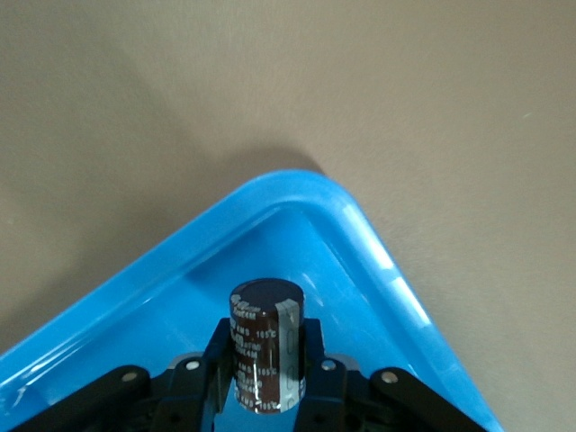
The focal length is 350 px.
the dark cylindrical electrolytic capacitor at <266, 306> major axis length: 50 mm.
